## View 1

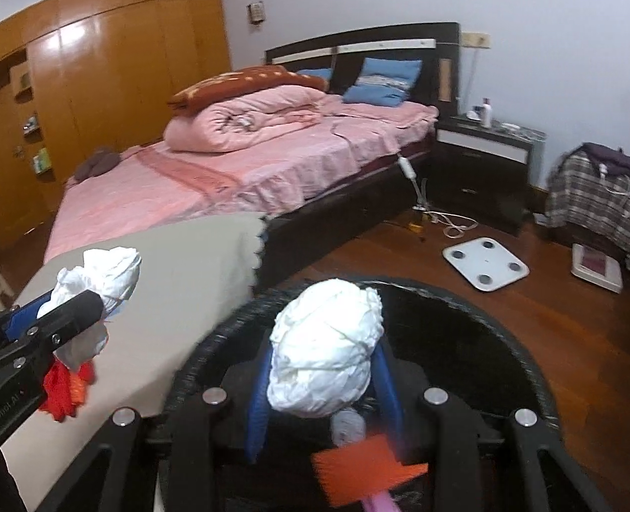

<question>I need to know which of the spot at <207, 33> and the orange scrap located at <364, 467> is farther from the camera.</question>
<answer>The spot at <207, 33></answer>
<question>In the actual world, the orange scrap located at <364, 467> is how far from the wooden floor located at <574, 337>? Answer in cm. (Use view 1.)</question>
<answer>93.5 cm</answer>
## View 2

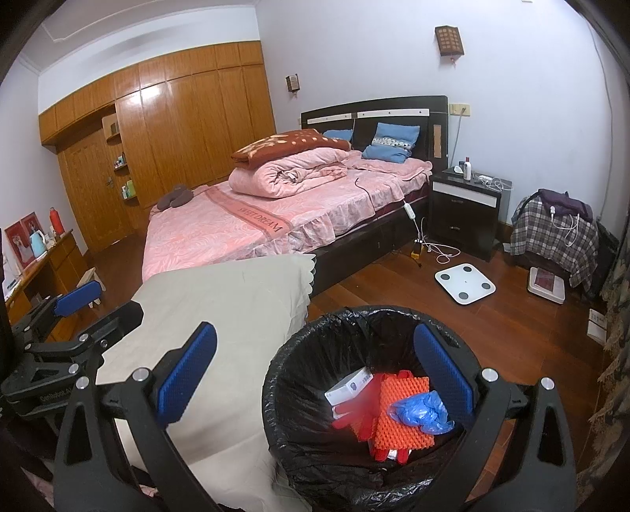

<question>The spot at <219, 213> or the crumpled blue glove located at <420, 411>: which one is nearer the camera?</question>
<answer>The crumpled blue glove located at <420, 411></answer>
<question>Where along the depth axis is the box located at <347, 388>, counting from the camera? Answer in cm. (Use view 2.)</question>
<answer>37.8 cm</answer>
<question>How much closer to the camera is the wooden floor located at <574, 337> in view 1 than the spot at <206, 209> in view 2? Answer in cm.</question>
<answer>75.8 cm</answer>
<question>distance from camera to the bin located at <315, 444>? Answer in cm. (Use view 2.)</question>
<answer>25.8 cm</answer>
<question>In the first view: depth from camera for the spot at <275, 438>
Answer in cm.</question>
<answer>29.9 cm</answer>
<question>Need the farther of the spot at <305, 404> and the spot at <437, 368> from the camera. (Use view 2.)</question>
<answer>The spot at <305, 404></answer>
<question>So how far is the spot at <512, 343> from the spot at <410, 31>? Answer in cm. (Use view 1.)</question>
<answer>187.9 cm</answer>
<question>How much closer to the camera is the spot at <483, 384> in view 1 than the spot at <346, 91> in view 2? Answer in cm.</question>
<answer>173.6 cm</answer>
